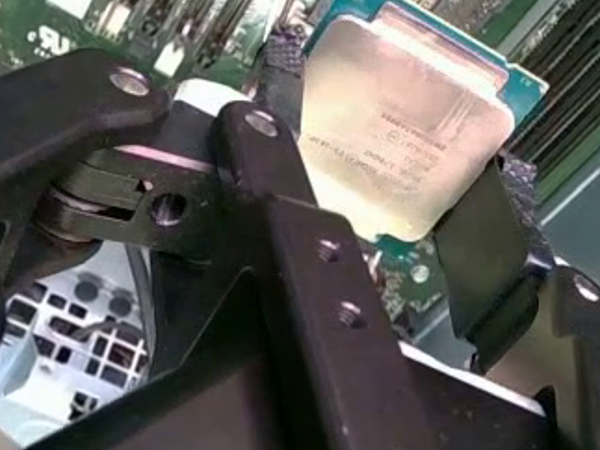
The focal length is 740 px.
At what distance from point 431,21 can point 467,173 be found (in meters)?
0.032

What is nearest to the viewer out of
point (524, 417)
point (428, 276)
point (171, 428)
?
point (171, 428)

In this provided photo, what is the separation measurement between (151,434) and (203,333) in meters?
0.030

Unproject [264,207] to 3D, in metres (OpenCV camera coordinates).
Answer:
(-0.004, -0.002, 0.090)

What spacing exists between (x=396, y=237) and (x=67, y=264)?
0.080m

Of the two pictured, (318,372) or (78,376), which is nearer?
(318,372)

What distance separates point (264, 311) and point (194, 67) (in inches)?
7.01

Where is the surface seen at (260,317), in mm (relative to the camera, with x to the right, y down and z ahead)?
(-4, 10, 83)

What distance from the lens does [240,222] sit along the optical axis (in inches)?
3.72

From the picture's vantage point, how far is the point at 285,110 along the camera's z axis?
0.122 m

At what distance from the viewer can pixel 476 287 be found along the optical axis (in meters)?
0.138

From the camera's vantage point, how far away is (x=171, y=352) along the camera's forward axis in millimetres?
99

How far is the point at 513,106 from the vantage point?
0.144 meters

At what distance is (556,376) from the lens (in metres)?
0.097

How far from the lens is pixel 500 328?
0.126m

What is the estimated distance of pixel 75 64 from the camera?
101mm

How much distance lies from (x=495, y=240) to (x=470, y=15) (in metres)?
0.122

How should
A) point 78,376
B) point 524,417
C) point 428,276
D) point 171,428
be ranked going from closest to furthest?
1. point 171,428
2. point 524,417
3. point 78,376
4. point 428,276

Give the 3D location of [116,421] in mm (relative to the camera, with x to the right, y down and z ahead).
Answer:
(-16, 17, 64)

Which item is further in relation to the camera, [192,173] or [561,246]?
[561,246]

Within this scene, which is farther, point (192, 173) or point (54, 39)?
point (54, 39)

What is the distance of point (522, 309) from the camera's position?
122 mm
